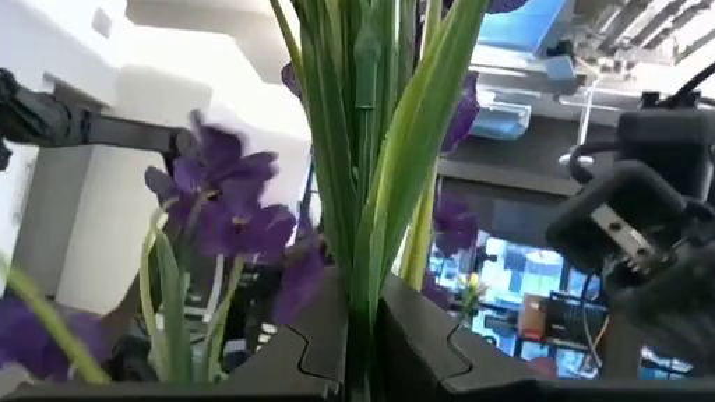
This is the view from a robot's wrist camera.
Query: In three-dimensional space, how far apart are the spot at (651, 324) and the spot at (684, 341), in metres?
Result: 0.015 m
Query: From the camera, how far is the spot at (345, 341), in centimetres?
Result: 7.0 cm
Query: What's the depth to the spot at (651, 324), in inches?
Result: 9.8 in
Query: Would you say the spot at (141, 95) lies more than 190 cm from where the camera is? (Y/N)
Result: Y
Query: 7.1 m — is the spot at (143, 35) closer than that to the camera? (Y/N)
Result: Y
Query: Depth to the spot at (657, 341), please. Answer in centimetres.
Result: 24.7 cm
